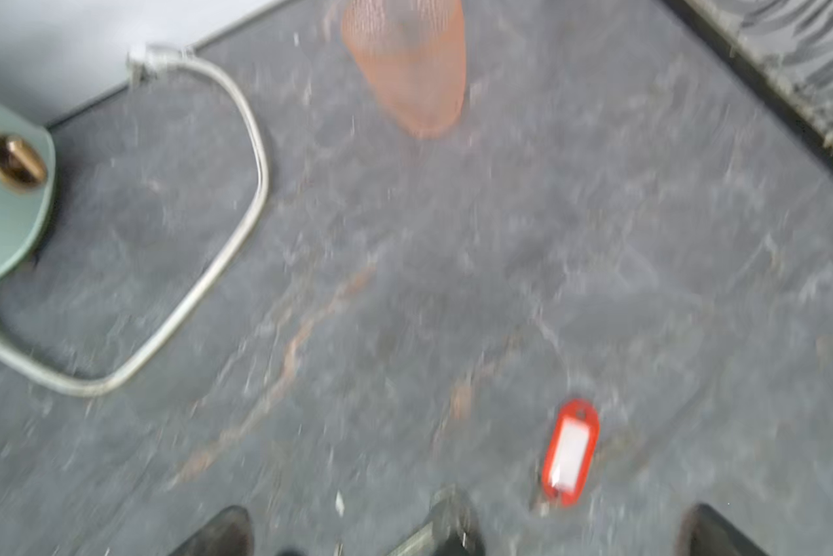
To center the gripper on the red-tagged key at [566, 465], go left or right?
right
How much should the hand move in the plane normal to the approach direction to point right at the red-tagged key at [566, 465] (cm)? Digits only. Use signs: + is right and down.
(5.0, 10.3)
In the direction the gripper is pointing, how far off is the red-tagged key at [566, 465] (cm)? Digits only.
10.1
